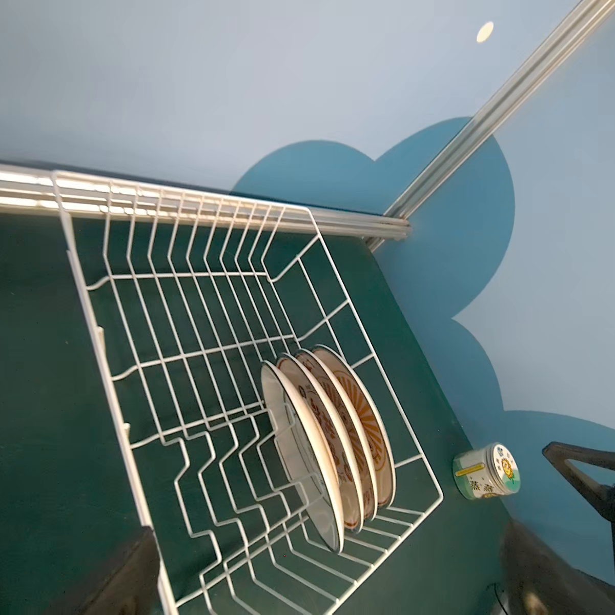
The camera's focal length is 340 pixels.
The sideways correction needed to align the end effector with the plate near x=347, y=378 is 2.4 centimeters to the right.
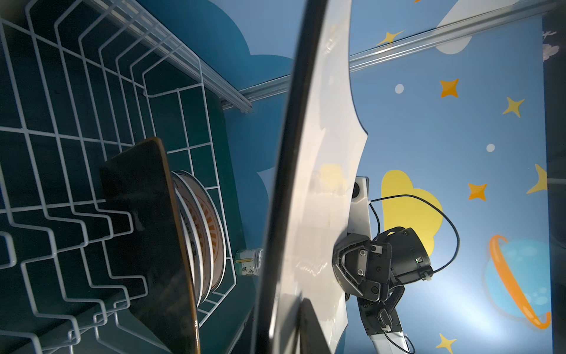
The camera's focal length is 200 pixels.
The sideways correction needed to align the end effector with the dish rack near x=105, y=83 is 26.4 centimeters to the left.
